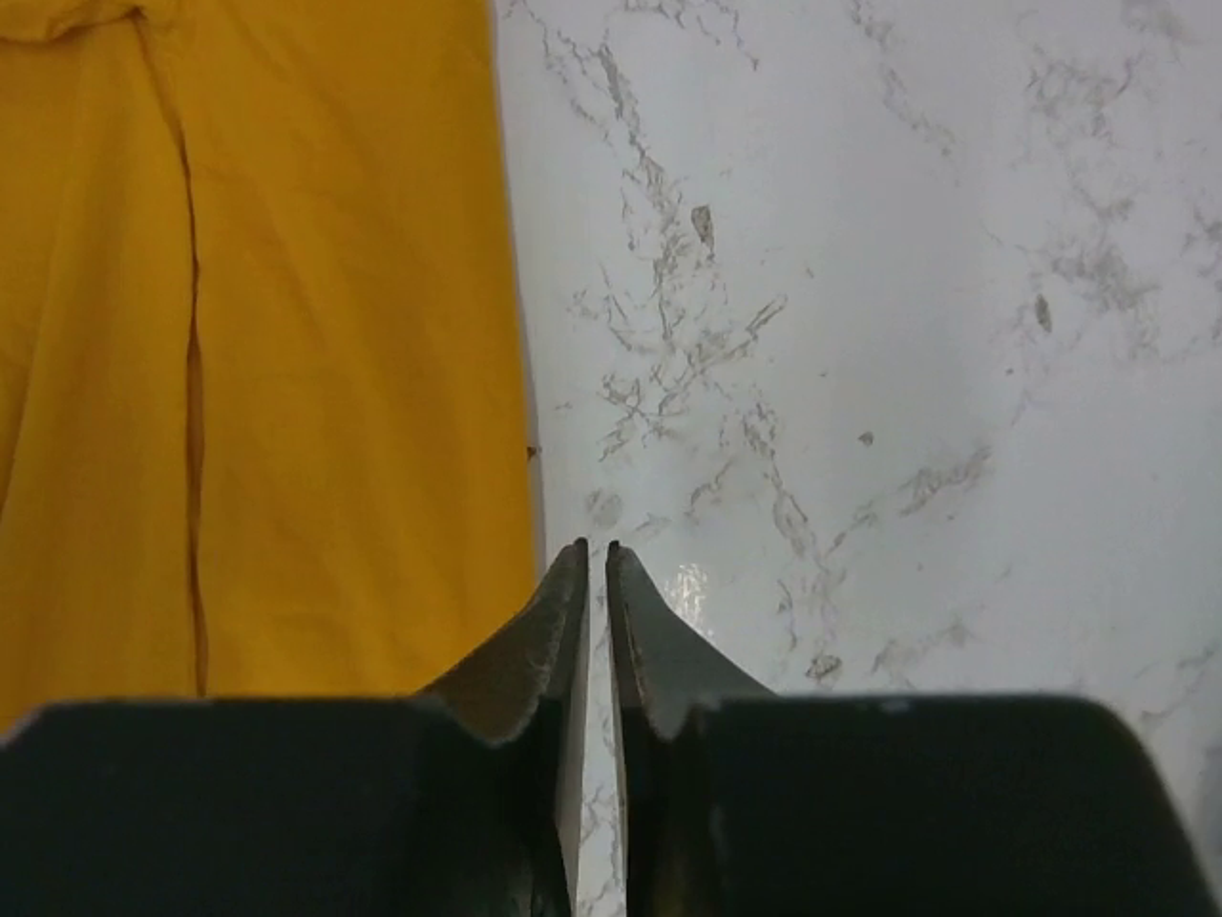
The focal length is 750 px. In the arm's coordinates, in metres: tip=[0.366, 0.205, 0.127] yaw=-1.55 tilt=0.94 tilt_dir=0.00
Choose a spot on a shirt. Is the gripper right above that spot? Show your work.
Shirt: pixel (270, 344)
Going straight down, the gripper lands at: (590, 543)
Gap right in the picture ≈ -0.108 m
Gap up in the picture ≈ 0.067 m
Picture right, in the arm's axes = (cos(yaw), sin(yaw)) = (cos(-1.55), sin(-1.55)) = (0.021, -1.000)
Picture up, in the arm's axes = (-sin(yaw), cos(yaw)) = (1.000, 0.021)
Move = gap right · picture right + gap up · picture up = -0.108 · (0.021, -1.000) + 0.067 · (1.000, 0.021) = (0.065, 0.109) m
New position = tip + move = (0.366, 0.205) + (0.065, 0.109) = (0.431, 0.314) m
Length of the move = √(0.065² + 0.109²) = 0.127 m
Lined up (within 0.02 m)? 0.127 ≥ 0.02, so no
